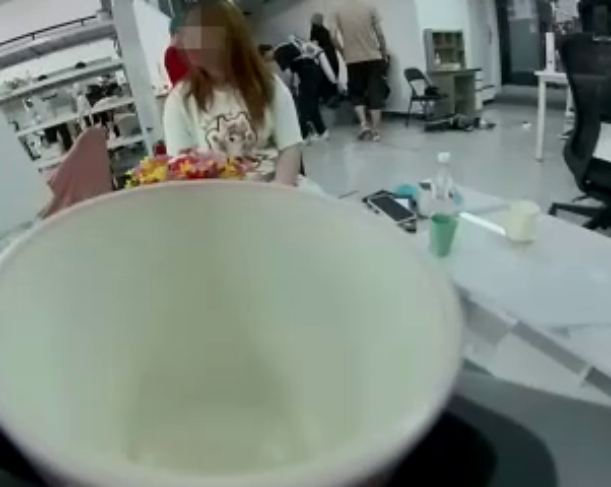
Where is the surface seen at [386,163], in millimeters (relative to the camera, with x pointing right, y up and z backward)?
(813, 765, -3025)

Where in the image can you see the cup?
(216, 333)

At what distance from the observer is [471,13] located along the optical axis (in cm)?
406.0

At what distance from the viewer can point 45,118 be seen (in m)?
2.25

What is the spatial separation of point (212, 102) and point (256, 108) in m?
0.14

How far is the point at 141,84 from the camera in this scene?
9.110 ft

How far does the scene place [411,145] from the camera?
134.41 inches

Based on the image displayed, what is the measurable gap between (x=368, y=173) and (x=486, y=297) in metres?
2.31

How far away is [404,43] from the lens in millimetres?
4014

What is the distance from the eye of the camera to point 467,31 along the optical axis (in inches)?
162.68

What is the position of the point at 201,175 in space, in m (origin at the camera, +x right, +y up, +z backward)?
(-0.095, 0.063, -0.269)

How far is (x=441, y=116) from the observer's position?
3953mm

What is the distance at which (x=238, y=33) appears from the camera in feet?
2.48
